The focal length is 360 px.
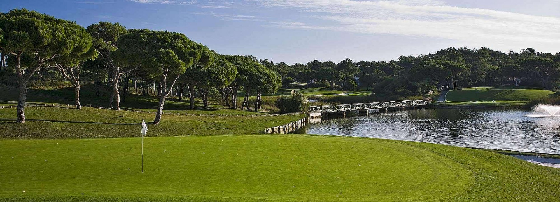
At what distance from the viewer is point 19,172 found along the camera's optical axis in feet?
47.2

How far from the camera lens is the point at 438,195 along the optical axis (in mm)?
13266

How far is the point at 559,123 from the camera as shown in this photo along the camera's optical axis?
5231 cm

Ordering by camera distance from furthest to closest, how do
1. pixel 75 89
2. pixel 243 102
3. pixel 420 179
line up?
pixel 243 102, pixel 75 89, pixel 420 179

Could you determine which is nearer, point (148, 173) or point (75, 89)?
point (148, 173)

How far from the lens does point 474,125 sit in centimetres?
5359

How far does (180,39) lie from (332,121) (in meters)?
34.9

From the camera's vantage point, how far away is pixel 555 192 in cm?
1440

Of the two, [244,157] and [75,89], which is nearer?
[244,157]

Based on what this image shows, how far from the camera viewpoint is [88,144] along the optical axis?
69.2 feet

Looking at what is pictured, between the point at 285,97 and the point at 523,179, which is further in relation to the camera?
the point at 285,97

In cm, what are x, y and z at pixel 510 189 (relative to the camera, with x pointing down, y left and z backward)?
(358, -933, -1460)

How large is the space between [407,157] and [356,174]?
5.60 m

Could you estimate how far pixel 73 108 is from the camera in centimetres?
4216

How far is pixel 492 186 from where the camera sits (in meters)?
15.0

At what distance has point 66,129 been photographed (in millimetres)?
32719

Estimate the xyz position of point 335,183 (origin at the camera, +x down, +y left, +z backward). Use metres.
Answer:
(3.18, -2.15, -13.98)

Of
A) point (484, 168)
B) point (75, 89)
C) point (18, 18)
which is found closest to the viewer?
point (484, 168)

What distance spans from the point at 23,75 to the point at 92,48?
28.5ft

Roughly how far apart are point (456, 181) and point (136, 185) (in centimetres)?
1279

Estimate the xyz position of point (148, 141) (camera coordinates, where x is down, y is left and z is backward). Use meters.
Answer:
(2.60, 8.41, -23.11)

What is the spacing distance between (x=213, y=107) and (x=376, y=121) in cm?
3009

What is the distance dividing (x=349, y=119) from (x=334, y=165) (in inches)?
2151
